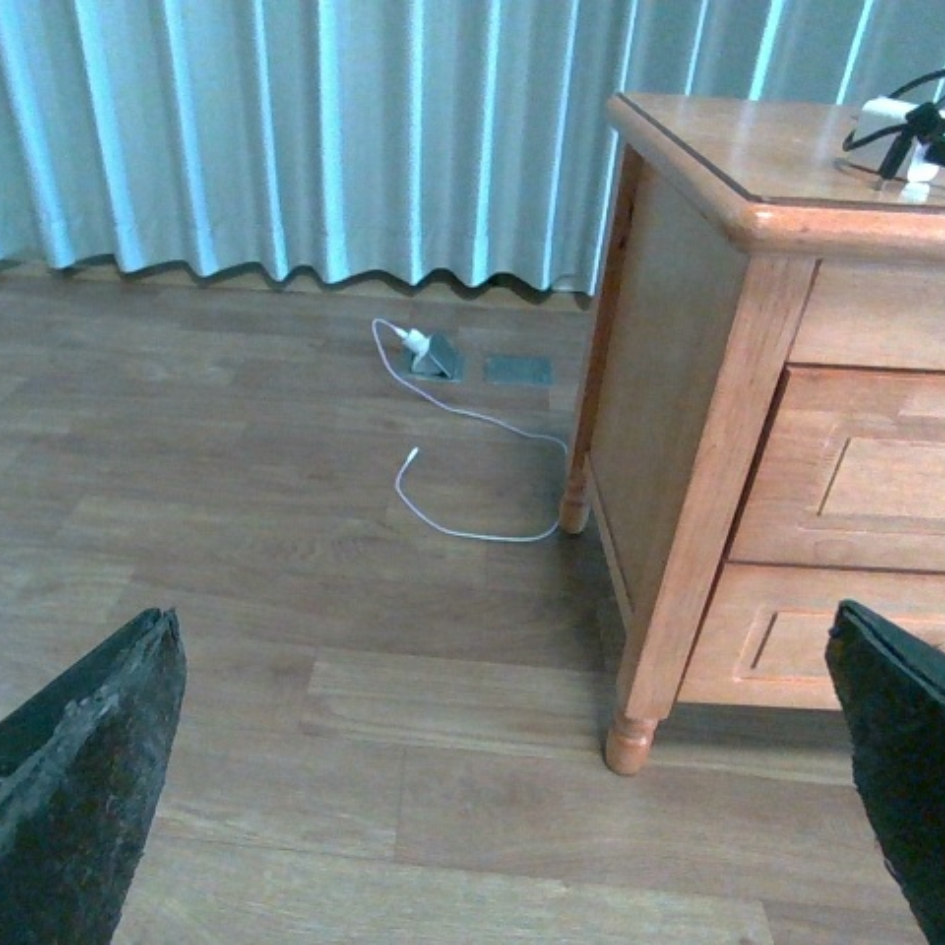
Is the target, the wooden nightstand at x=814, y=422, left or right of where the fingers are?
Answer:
right
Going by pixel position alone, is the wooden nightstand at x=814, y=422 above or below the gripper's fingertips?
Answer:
above
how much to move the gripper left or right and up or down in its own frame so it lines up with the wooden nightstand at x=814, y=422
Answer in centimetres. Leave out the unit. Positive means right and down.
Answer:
(23.5, 13.7)
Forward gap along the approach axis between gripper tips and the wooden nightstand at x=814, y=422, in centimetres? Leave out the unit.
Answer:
35.6
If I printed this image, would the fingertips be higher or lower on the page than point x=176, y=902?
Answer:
higher
